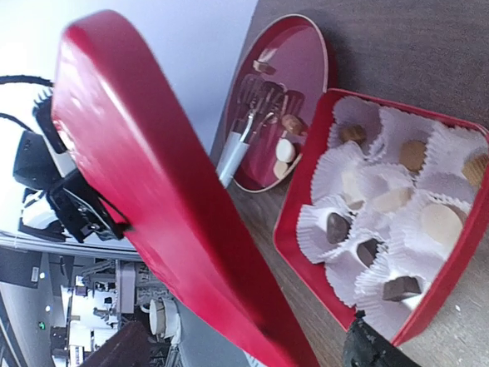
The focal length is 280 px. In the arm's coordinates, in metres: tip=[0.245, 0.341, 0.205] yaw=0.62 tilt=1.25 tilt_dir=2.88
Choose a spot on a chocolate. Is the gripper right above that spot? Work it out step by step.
Chocolate: at (403, 288)
Spot straight below the gripper: (425, 303)
Offset right in the image ≈ -0.036 m
Offset up in the image ≈ 0.013 m
Image right, in the arm's axes = (cos(yaw), sin(yaw)) = (cos(0.62), sin(0.62)) = (0.814, 0.581)
Image up, in the arm's axes = (-sin(yaw), cos(yaw)) = (-0.581, 0.814)
Move = offset right × image right + offset up × image up = -0.036 × (0.814, 0.581) + 0.013 × (-0.581, 0.814) = (-0.037, -0.010) m
Target = tip + move = (0.245, 0.341) + (-0.037, -0.010) = (0.208, 0.331) m
Length of the move = √((-0.037)² + (-0.010)²) = 0.038 m
Lined up (within 0.02 m)? 0.038 ≥ 0.02, so no
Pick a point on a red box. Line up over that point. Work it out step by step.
Red box: at (313, 274)
Spot straight below the gripper: (425, 303)
Offset right in the image ≈ -0.131 m
Offset up in the image ≈ 0.041 m
Image right, in the arm's axes = (cos(yaw), sin(yaw)) = (cos(0.62), sin(0.62)) = (0.814, 0.581)
Image up, in the arm's axes = (-sin(yaw), cos(yaw)) = (-0.581, 0.814)
Move = offset right × image right + offset up × image up = -0.131 × (0.814, 0.581) + 0.041 × (-0.581, 0.814) = (-0.130, -0.043) m
Target = tip + move = (0.245, 0.341) + (-0.130, -0.043) = (0.115, 0.298) m
Length of the move = √((-0.130)² + (-0.043)²) = 0.137 m
Lined up already (within 0.02 m)? 0.137 ≥ 0.02, so no
